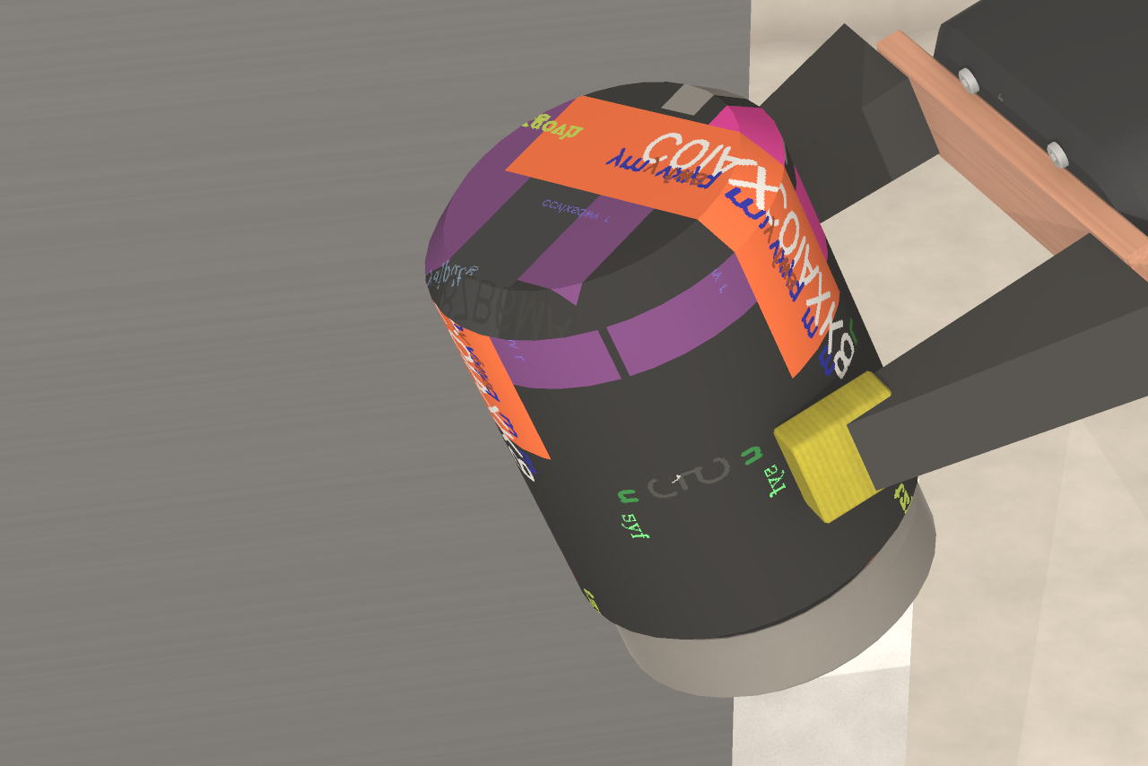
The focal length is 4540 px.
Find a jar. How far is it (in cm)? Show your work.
Position in the image: (674, 381)
Endpoints: (552, 109), (832, 670)
Size in the image = sqrt((832 - 552)^2 + (670 - 109)^2) = 627 px
Real size: about 11.3 cm
Depth = focal length * real size / size in the image = 4540 * 11.3 / 627 = 81.8 cm
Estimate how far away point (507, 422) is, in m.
0.80
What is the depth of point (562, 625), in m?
1.48
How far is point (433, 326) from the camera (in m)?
1.41
